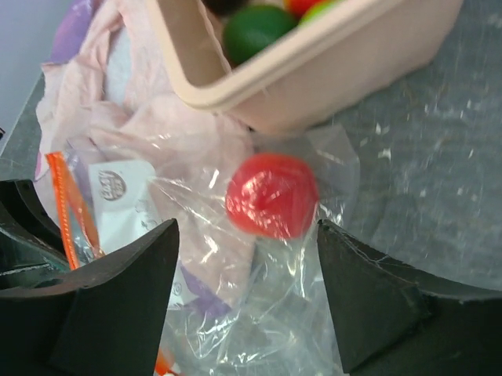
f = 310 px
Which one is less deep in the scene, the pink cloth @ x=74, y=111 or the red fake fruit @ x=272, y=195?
Closer: the red fake fruit
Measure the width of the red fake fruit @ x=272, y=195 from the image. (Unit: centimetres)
Somewhere near 7.2 cm.
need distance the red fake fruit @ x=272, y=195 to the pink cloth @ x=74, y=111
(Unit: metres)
They're about 0.365 m apart.
